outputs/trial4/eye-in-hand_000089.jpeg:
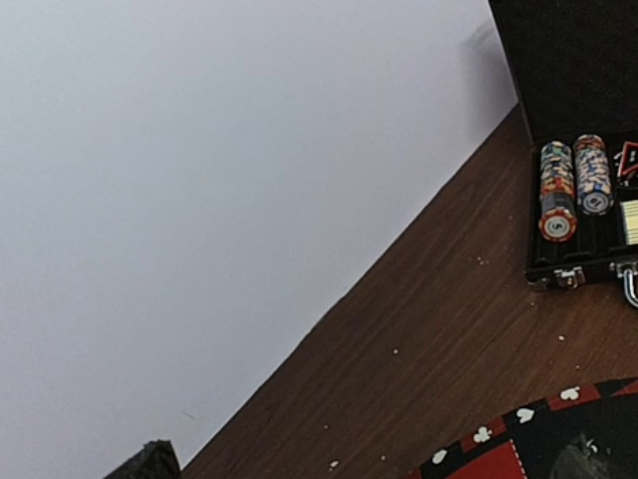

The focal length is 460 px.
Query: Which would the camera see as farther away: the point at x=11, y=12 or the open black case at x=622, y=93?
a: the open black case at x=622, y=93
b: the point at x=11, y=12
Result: a
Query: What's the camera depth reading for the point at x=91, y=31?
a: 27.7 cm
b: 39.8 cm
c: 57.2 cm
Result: b
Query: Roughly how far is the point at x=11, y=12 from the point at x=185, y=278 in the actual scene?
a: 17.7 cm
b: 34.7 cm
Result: b
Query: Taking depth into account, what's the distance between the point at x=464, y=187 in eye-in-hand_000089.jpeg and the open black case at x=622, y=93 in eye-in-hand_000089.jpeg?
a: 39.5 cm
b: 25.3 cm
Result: b
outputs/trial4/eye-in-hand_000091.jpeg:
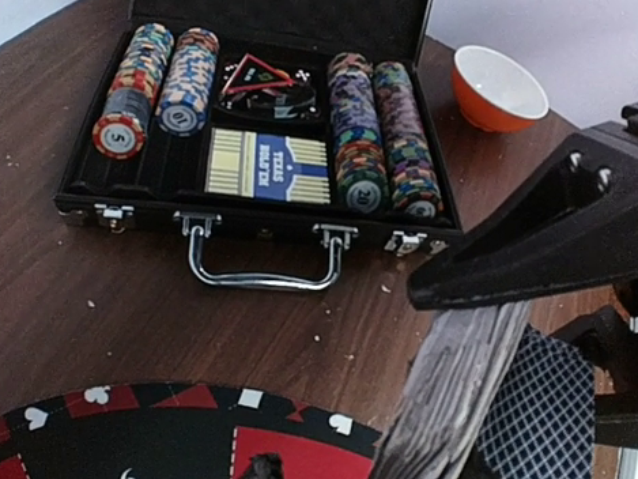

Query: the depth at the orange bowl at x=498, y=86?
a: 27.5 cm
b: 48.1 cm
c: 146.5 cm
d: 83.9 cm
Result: b
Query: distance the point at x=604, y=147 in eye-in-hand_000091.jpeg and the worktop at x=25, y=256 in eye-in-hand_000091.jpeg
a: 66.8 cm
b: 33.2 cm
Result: b
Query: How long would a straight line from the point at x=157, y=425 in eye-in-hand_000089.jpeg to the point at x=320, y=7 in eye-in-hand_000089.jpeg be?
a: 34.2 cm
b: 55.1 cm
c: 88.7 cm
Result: b
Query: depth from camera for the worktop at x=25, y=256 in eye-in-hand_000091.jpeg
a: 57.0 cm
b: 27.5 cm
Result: b
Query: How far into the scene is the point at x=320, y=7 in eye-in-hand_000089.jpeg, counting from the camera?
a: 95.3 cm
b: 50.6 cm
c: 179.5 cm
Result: b
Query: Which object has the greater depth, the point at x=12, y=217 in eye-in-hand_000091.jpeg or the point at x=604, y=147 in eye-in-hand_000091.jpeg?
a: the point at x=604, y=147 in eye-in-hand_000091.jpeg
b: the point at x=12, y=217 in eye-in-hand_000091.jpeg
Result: b
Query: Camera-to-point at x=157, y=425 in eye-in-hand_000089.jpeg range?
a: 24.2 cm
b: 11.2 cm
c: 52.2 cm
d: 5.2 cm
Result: c
